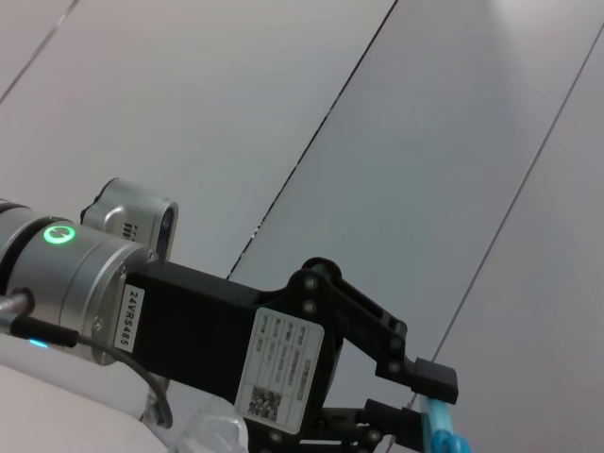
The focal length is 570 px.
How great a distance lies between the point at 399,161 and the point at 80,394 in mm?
548

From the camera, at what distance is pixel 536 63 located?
0.750 meters

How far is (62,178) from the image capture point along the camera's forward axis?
0.734 metres

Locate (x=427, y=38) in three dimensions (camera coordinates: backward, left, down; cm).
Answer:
(-92.5, -19.1, -30.5)

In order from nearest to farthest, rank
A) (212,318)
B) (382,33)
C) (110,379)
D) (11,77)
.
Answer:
(212,318) < (11,77) < (110,379) < (382,33)

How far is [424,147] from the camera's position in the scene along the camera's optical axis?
79.7cm

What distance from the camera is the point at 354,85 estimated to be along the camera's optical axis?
981 mm

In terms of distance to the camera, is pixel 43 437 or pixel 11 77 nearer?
pixel 43 437

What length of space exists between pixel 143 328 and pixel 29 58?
0.557 m

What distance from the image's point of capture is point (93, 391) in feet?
2.639

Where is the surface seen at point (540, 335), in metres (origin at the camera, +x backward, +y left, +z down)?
(-0.562, -0.226, 0.105)

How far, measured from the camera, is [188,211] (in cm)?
84.9

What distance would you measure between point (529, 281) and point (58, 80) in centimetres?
60.0

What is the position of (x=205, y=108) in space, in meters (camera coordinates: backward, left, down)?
(-0.839, 0.151, -0.176)

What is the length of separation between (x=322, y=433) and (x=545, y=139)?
537 millimetres

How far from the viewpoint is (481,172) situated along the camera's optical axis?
0.712m

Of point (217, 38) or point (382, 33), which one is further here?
point (382, 33)

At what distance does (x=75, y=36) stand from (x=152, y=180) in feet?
0.675

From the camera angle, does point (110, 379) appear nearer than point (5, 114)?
No

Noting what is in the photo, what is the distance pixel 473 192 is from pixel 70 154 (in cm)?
50.9

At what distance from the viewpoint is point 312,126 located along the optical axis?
96.6cm

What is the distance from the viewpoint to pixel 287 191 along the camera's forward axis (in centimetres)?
94.0

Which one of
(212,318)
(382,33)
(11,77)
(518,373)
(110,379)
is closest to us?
(212,318)
